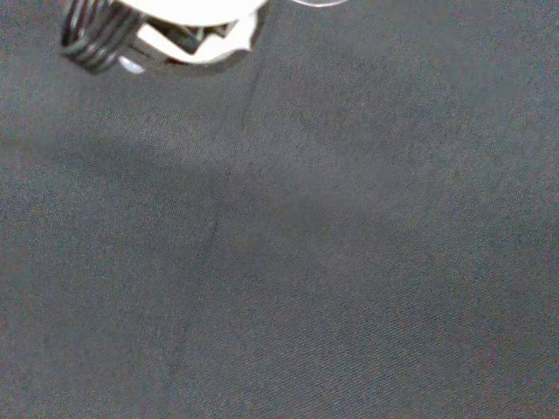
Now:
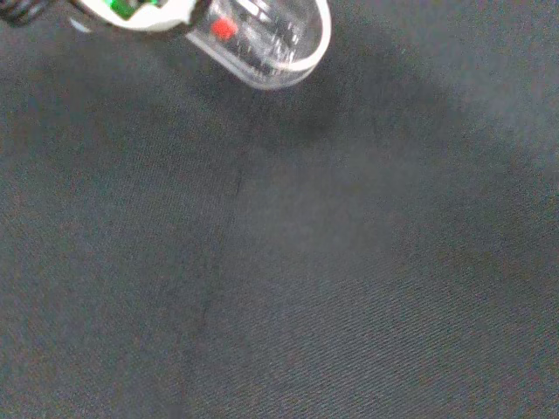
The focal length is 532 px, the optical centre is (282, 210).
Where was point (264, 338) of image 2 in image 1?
[230, 354]
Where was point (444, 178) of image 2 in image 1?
[393, 215]
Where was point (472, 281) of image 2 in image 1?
[412, 305]
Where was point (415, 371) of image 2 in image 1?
[356, 381]
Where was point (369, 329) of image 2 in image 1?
[319, 346]
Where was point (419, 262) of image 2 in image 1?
[366, 289]
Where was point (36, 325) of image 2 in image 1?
[51, 344]
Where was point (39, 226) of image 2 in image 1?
[53, 266]
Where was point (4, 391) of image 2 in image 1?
[27, 396]
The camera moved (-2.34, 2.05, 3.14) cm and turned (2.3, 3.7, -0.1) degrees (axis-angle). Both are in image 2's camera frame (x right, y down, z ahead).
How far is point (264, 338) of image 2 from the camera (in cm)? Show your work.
In image 1: (230, 354)
Lens distortion: small
Without the rotation = (230, 354) rotated by (-2.3, -3.7, 0.1) degrees = (194, 378)
Disparity in x = 194 - 264 = -70 px
Pixels from centre = 194 - 282 = -88 px
Depth = (focal length × move right - pixels from centre × move ahead) / disparity = (532 × (-2.34) - (-88) × 3.14) / (-70) = (-1244.88 - (-276.32)) / (-70) = -968.56 / (-70) = 13.8 cm
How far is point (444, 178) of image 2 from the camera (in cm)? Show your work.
In image 1: (393, 215)
Lens distortion: small
Without the rotation = (393, 215) rotated by (-2.3, -3.7, 0.1) degrees = (358, 236)
Disparity in x = 358 - 444 = -86 px
Pixels from centre = 358 - 282 = 76 px
Depth = (focal length × move right - pixels from centre × move ahead) / disparity = (532 × (-2.34) - 76 × 3.14) / (-86) = (-1244.88 - 238.64) / (-86) = -1483.52 / (-86) = 17.3 cm
